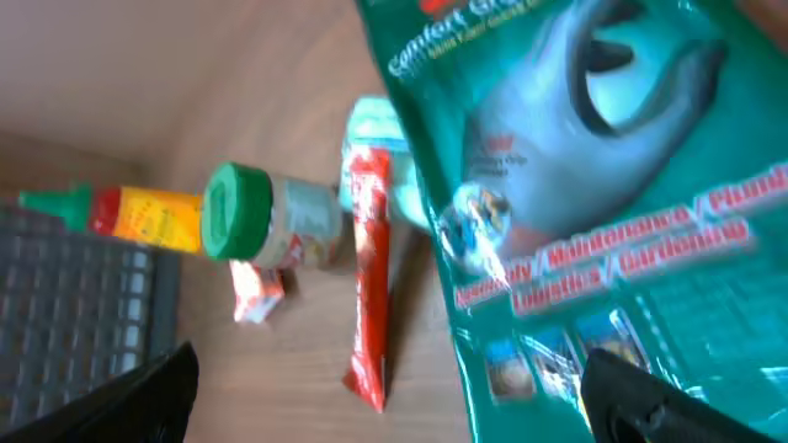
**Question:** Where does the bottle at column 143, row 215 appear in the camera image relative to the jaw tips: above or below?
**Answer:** above

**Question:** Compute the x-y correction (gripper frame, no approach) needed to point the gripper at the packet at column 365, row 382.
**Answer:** left 0.6 inches / down 4.7 inches

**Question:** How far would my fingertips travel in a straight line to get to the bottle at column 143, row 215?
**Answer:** approx. 13.3 inches

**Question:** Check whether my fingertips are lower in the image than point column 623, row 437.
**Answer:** no

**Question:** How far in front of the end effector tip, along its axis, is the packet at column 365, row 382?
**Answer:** approx. 4.2 inches

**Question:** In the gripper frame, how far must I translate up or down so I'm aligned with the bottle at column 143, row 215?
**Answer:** down 2.8 inches

